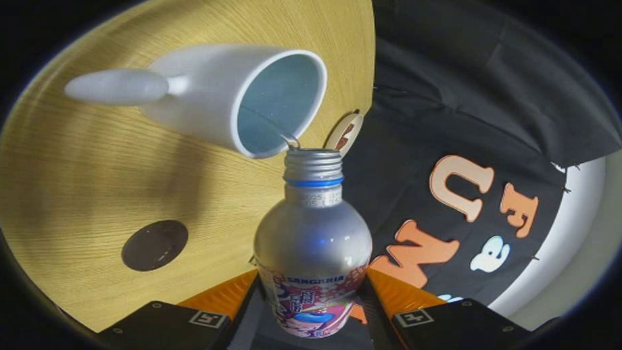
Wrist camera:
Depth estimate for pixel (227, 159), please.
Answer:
266 mm.
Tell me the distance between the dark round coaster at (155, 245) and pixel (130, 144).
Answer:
151 mm.
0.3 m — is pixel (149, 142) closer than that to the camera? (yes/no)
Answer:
Yes.
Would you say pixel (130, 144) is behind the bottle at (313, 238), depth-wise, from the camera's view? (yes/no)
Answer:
Yes.
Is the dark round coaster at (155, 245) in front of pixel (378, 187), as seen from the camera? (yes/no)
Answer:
Yes.
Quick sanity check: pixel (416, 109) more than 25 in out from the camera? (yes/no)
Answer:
Yes.
